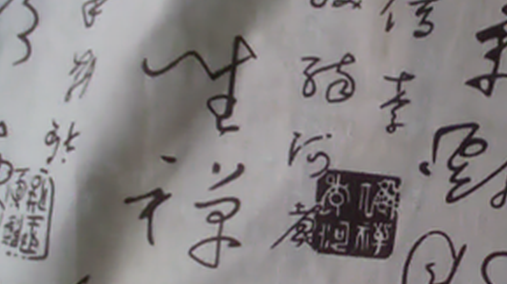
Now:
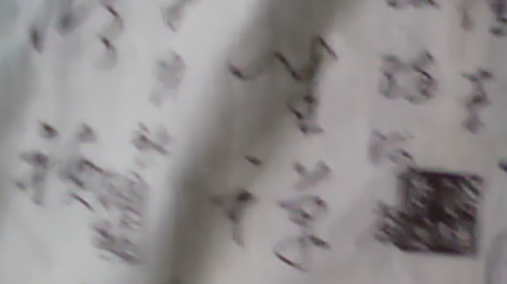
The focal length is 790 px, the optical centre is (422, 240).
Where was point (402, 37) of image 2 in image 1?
[324, 38]
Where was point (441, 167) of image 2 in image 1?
[359, 168]
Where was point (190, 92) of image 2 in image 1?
[103, 86]
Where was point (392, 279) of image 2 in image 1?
[307, 280]
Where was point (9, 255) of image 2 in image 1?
out of view
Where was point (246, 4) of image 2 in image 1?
out of view
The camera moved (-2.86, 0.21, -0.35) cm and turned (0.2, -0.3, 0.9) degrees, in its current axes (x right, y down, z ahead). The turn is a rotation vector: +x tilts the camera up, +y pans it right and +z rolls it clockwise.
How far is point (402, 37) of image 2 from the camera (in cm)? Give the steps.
In image 1: (324, 38)
Lens distortion: small
Corrected for the turn = (324, 38) rotated by (-0.2, 0.3, -0.9) degrees = (325, 43)
Parallax in x = 325 - 402 = -77 px
Pixels from centre = 325 - 422 = -97 px
Depth = (focal length × move right - pixels from centre × move ahead) / parallax = (790 × (-2.86) - (-97) × (-0.35)) / (-77) = (-2259.4 - 33.95) / (-77) = -2293.35 / (-77) = 29.8 cm
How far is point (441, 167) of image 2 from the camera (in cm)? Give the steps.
In image 1: (359, 168)
Lens distortion: small
Corrected for the turn = (359, 168) rotated by (-0.2, 0.3, -0.9) degrees = (362, 172)
Parallax in x = 362 - 441 = -79 px
Pixels from centre = 362 - 422 = -60 px
Depth = (focal length × move right - pixels from centre × move ahead) / parallax = (790 × (-2.86) - (-60) × (-0.35)) / (-79) = (-2259.4 - 21) / (-79) = -2280.4 / (-79) = 28.9 cm
